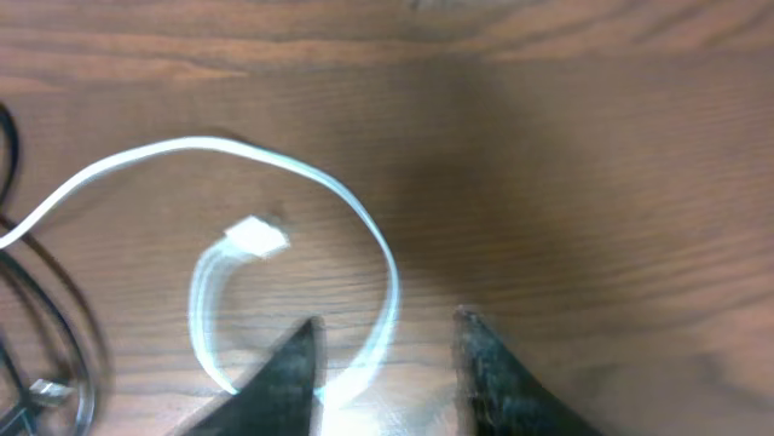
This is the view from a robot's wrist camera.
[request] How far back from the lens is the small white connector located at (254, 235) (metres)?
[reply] 0.213 metres
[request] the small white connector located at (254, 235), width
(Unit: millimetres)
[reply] 18 millimetres
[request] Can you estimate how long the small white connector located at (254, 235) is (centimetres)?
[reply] 2.9 centimetres
